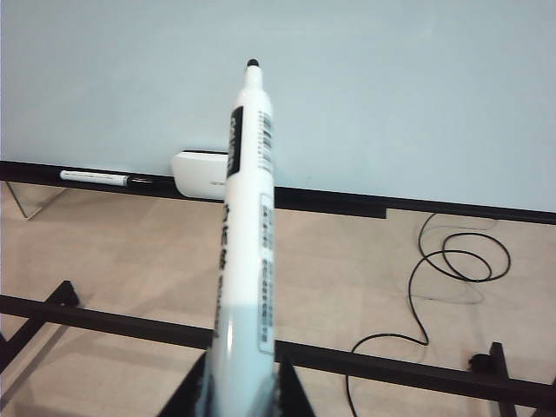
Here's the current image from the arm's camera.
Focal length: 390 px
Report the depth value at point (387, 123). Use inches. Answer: It's roughly 16.8 in from the lens.
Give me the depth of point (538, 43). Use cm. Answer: I'd estimate 35.0 cm.
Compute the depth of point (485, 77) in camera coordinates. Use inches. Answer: 14.9 in, roughly.
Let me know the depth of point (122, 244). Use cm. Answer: Roughly 153.2 cm from the viewpoint.
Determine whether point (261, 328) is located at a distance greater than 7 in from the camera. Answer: nope
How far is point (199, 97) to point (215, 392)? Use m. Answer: They're about 0.425 m apart.
